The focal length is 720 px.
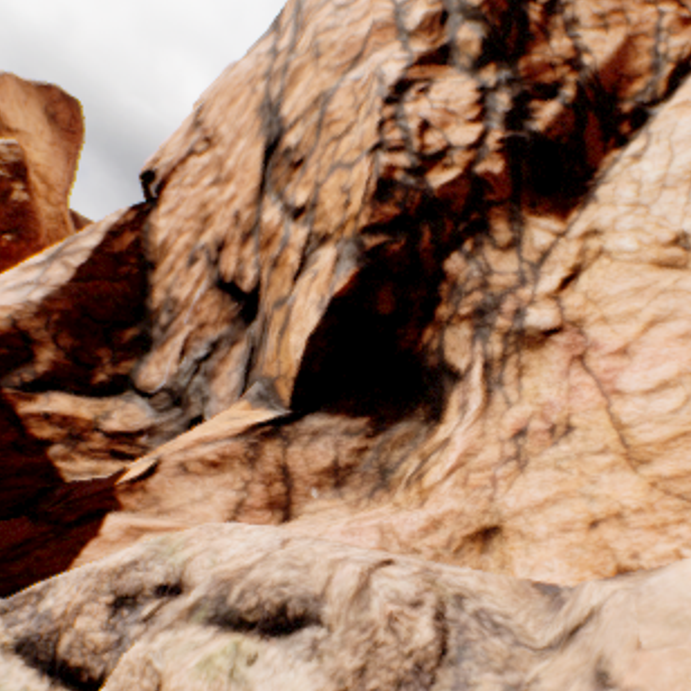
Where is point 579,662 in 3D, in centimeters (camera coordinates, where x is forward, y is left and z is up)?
(303, -108, -146)

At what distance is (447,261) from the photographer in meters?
14.3

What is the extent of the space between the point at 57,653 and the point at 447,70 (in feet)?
48.7

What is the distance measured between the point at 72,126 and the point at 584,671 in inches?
3002

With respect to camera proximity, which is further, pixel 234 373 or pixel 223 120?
pixel 223 120

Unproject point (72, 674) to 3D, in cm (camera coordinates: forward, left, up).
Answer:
(640, 243, -297)

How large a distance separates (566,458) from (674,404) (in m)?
1.79

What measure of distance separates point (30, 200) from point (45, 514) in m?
42.4

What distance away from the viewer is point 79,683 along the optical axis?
6.31 meters

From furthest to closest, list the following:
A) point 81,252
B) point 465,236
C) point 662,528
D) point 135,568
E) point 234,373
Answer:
point 81,252
point 234,373
point 465,236
point 662,528
point 135,568

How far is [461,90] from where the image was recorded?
16785 mm

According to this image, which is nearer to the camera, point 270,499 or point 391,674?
point 391,674

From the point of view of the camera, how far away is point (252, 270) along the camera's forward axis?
18.4 m

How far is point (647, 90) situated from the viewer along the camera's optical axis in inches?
649

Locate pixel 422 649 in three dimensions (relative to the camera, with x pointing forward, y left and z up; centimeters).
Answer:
(362, -42, -163)

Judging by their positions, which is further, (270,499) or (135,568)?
(270,499)

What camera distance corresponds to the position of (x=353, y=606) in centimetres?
404

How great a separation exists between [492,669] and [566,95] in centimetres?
1520

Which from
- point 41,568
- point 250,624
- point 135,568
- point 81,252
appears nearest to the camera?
point 250,624

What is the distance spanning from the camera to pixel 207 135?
23563 millimetres

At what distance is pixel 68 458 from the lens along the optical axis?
1707 centimetres

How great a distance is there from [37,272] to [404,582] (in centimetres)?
1958

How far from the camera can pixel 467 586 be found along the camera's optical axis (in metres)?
4.35
